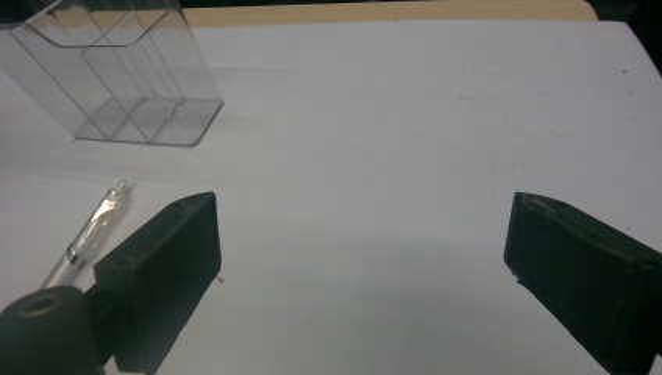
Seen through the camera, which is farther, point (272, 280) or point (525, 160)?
point (525, 160)

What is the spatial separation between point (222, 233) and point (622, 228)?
22.3 cm

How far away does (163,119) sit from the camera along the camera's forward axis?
24.4cm

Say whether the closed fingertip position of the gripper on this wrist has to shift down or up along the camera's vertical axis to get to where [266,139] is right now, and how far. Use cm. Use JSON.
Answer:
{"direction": "up", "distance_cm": 4.2}

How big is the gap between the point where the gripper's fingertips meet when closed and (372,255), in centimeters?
8.2

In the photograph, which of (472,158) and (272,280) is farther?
(472,158)

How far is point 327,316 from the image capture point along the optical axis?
0.556ft

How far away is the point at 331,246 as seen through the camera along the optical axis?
194mm

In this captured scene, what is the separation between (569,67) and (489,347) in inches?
9.01

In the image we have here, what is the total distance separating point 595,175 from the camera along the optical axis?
7.85 inches

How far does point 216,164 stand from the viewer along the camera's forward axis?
248mm

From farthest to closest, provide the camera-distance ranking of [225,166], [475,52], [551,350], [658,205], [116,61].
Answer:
[475,52] > [225,166] > [116,61] > [658,205] > [551,350]

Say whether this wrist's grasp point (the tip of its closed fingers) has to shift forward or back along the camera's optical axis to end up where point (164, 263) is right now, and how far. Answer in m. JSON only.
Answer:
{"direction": "back", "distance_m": 0.043}

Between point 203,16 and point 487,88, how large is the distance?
39.5 centimetres

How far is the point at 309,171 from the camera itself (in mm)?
232

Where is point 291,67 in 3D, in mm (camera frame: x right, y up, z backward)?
(-36, 110, -315)

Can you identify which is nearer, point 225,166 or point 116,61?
point 116,61

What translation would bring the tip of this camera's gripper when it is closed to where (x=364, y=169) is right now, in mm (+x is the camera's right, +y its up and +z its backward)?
(14, 18, -114)

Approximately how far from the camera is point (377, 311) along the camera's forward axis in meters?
0.168

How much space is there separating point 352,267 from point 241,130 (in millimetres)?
148

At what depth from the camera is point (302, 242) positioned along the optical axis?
0.198m

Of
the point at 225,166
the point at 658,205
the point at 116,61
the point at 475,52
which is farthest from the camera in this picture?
the point at 475,52

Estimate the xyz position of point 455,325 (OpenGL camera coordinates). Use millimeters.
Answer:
(59, -65, -159)

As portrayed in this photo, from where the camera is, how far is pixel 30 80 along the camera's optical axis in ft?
0.785

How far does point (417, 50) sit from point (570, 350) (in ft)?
0.822

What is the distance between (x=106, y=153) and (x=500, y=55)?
0.335 meters

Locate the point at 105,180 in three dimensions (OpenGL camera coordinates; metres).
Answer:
(-0.170, 0.005, -0.255)
